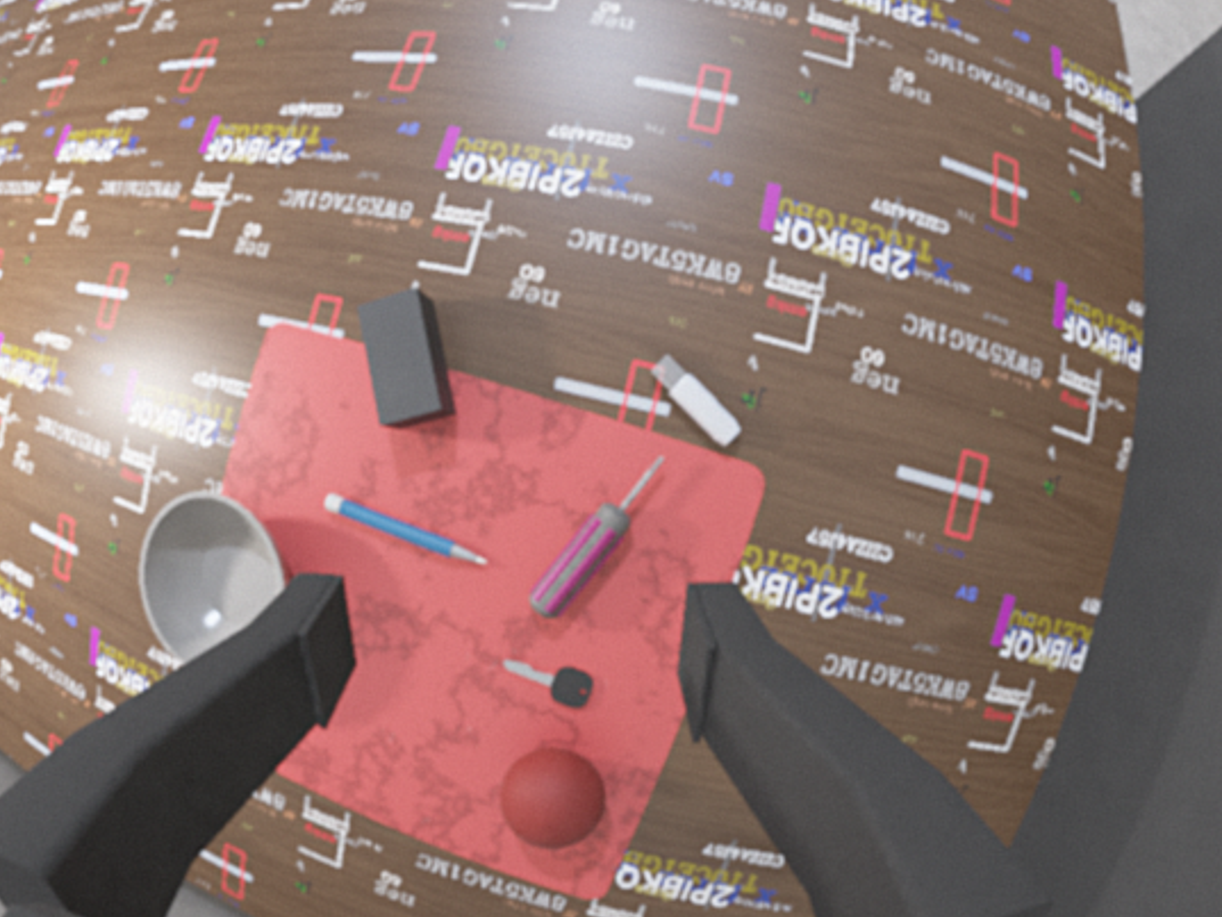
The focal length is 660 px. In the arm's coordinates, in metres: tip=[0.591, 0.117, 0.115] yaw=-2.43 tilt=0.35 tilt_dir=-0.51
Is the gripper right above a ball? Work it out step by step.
Ball: pixel (551, 797)
Going straight down, the gripper lands at: (595, 536)
Offset right in the image: about -0.015 m
Offset up in the image: about -0.127 m
Image right, in the arm's axes = (cos(yaw), sin(yaw)) = (cos(-2.43), sin(-2.43)) = (-0.757, -0.653)
Image up, in the arm's axes = (-sin(yaw), cos(yaw)) = (0.653, -0.757)
Move = offset right * image right + offset up * image up = -0.015 * (-0.757, -0.653) + (-0.127) * (0.653, -0.757) = (-0.072, 0.106) m
Target = tip + move = (0.591, 0.117) + (-0.072, 0.106) = (0.519, 0.223) m
Distance to move = sqrt((-0.072)^2 + 0.106^2) = 0.128 m
Lined up (within 0.02 m)? 0.128 >= 0.02, so no
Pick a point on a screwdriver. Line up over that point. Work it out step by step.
Screwdriver: pixel (585, 554)
Going straight down, the gripper lands at: (595, 536)
Offset right in the image: about -0.005 m
Offset up in the image: about -0.009 m
Image right, in the arm's axes = (cos(yaw), sin(yaw)) = (cos(-2.43), sin(-2.43)) = (-0.757, -0.653)
Image up, in the arm's axes = (-sin(yaw), cos(yaw)) = (0.653, -0.757)
Move = offset right * image right + offset up * image up = -0.005 * (-0.757, -0.653) + (-0.009) * (0.653, -0.757) = (-0.002, 0.010) m
Target = tip + move = (0.591, 0.117) + (-0.002, 0.010) = (0.589, 0.127) m
Distance to move = sqrt((-0.002)^2 + 0.010^2) = 0.010 m
Lined up already (within 0.02 m)? 0.010 < 0.02, so yes
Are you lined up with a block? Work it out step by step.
Block: pixel (406, 360)
Going straight down, the gripper lands at: (595, 536)
Offset right in the image: about -0.098 m
Offset up in the image: about 0.088 m
Image right, in the arm's axes = (cos(yaw), sin(yaw)) = (cos(-2.43), sin(-2.43)) = (-0.757, -0.653)
Image up, in the arm's axes = (-sin(yaw), cos(yaw)) = (0.653, -0.757)
Move = offset right * image right + offset up * image up = -0.098 * (-0.757, -0.653) + 0.088 * (0.653, -0.757) = (0.132, -0.003) m
Target = tip + move = (0.591, 0.117) + (0.132, -0.003) = (0.723, 0.114) m
Distance to move = sqrt(0.132^2 + (-0.003)^2) = 0.132 m
Lined up (within 0.02 m)? 0.132 >= 0.02, so no
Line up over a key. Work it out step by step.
Key: pixel (560, 683)
Going straight down, the gripper lands at: (595, 536)
Offset right in the image: about -0.019 m
Offset up in the image: about -0.083 m
Image right, in the arm's axes = (cos(yaw), sin(yaw)) = (cos(-2.43), sin(-2.43)) = (-0.757, -0.653)
Image up, in the arm's axes = (-sin(yaw), cos(yaw)) = (0.653, -0.757)
Move = offset right * image right + offset up * image up = -0.019 * (-0.757, -0.653) + (-0.083) * (0.653, -0.757) = (-0.040, 0.075) m
Target = tip + move = (0.591, 0.117) + (-0.040, 0.075) = (0.551, 0.192) m
Distance to move = sqrt((-0.040)^2 + 0.075^2) = 0.085 m
Lined up already (within 0.02 m)? 0.085 >= 0.02, so no
